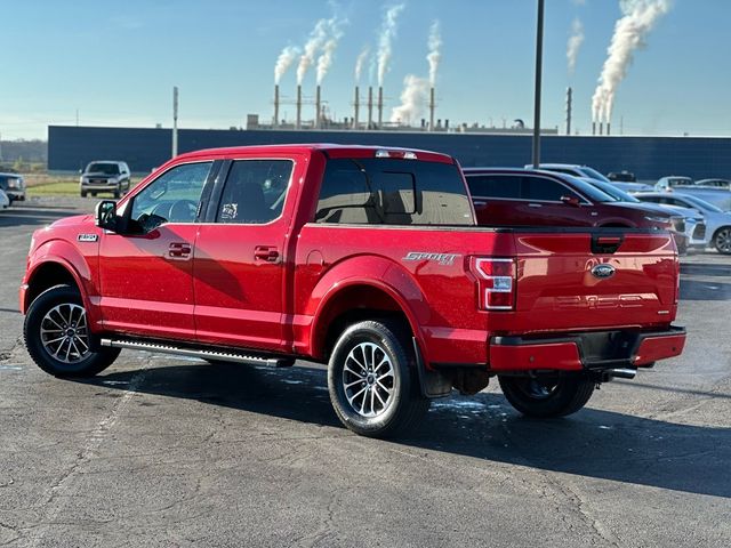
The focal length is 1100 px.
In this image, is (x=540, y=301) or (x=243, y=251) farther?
(x=243, y=251)

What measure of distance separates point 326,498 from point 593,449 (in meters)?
2.20

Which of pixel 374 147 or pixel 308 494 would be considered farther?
pixel 374 147

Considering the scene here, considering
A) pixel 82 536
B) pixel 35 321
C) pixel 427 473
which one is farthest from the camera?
pixel 35 321

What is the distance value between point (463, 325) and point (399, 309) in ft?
2.43

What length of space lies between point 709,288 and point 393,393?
12319mm

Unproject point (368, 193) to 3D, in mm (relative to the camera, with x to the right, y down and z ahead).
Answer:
(22, -611, 8320)

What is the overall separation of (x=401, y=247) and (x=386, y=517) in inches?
83.2

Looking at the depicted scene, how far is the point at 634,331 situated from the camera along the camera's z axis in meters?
7.36

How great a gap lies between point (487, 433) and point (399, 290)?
1.34 meters

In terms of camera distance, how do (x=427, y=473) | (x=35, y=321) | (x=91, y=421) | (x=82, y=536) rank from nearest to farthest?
(x=82, y=536)
(x=427, y=473)
(x=91, y=421)
(x=35, y=321)

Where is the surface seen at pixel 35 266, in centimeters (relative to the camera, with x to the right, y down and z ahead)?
(-291, -7, 970)

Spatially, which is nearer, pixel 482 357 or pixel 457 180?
pixel 482 357

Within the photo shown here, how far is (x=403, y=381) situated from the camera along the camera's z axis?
23.5 ft

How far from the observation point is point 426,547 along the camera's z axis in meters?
5.12

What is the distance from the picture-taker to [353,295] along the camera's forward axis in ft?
25.0

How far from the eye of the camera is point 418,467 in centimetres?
667

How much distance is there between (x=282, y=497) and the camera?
19.4 ft

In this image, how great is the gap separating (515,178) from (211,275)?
11.3m

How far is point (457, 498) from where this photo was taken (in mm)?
5984

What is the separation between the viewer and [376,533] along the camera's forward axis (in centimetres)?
532

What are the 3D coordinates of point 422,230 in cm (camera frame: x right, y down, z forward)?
(36, -28, 704)

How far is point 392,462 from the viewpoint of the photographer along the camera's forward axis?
6770mm
